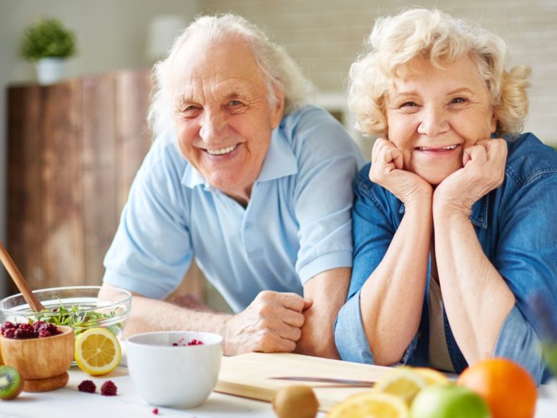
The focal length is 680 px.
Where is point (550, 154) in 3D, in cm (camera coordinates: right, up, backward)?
(58, 12, -142)

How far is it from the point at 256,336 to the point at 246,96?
610 mm

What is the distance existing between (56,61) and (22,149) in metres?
0.49

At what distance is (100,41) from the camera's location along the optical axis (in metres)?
4.32

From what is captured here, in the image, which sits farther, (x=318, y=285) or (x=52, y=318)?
(x=318, y=285)

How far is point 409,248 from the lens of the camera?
1.39 meters

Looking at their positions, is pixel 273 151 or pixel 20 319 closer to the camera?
pixel 20 319

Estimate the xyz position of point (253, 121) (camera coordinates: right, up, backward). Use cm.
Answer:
(-6, 22, -172)

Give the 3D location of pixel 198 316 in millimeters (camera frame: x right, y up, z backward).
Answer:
(-194, -259, -1641)

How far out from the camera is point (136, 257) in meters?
1.82

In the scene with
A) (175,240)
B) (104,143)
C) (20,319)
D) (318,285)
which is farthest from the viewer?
(104,143)

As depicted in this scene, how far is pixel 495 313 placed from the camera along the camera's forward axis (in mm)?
1239

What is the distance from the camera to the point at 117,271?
1.82m

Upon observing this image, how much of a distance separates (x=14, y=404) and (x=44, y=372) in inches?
2.7

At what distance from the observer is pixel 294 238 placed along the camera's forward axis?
181cm

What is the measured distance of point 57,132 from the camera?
3485 mm

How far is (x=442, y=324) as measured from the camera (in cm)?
145

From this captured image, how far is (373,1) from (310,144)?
12.2 feet

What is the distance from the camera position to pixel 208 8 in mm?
5626

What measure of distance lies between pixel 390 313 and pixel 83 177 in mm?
2453

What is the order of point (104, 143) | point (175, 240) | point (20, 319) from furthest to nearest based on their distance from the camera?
point (104, 143) > point (175, 240) > point (20, 319)

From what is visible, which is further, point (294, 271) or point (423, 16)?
point (294, 271)

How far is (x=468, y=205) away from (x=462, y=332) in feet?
0.87
